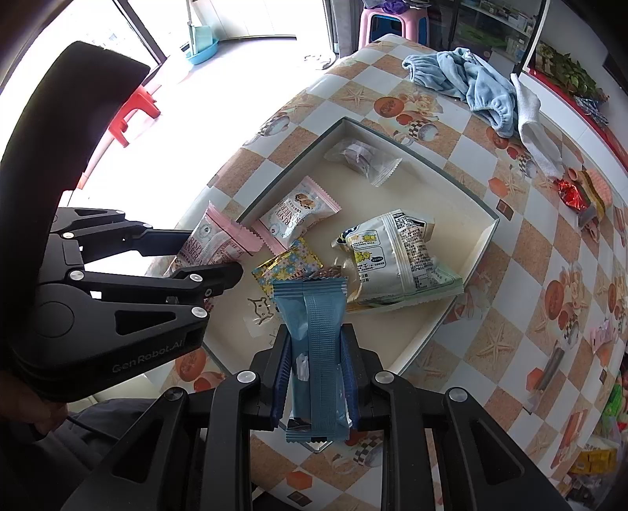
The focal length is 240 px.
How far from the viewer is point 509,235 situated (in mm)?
218

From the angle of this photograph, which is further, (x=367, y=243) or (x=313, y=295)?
(x=367, y=243)

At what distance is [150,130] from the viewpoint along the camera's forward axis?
1.208 metres

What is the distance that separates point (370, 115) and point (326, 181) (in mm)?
129

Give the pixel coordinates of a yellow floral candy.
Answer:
(286, 267)

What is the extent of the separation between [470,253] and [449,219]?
0.043 metres

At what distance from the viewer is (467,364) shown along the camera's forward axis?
0.199m

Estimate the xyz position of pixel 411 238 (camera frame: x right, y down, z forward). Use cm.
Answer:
(7.2, -2.3, 17.3)

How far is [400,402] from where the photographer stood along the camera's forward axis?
65 millimetres

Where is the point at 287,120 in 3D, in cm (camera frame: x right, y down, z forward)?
(-3.9, -20.2, 28.5)

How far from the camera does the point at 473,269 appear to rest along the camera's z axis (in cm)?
18.4

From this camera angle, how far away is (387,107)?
0.911 ft

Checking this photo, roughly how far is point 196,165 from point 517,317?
4.337 feet

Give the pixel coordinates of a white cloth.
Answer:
(533, 130)

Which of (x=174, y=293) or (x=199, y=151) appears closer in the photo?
(x=174, y=293)

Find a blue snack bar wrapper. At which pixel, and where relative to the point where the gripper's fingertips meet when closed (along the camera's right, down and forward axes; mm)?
[316, 346], offset (-1, 0, -19)

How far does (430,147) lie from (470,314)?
0.671ft

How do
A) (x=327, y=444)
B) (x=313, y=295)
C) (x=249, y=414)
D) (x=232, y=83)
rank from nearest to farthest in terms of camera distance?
(x=249, y=414) → (x=313, y=295) → (x=327, y=444) → (x=232, y=83)

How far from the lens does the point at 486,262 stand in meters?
0.218

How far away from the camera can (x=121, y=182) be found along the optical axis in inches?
45.01
